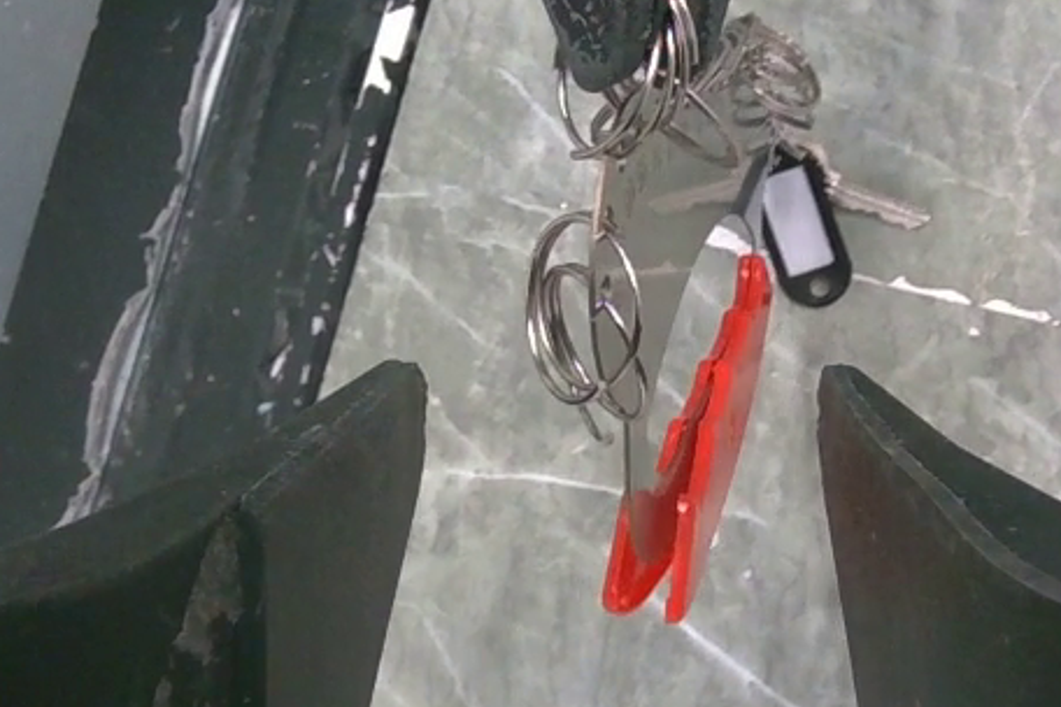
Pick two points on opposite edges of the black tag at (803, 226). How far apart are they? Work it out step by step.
True size ≈ 2.3 cm
Edges: (763, 239), (837, 217)
Apparent size = √((837 − 763)² + (239 − 217)²) = 77 px
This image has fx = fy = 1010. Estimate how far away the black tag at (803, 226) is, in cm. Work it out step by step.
Distance = focal length × true size / apparent size = 1010 × 2.3 / 77 = 30.2 cm
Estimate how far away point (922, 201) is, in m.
0.299
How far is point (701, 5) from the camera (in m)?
0.118
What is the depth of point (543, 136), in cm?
32.5
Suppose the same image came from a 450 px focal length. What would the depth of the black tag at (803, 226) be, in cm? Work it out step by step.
Distance = focal length × true size / apparent size = 450 × 2.3 / 77 = 13.4 cm
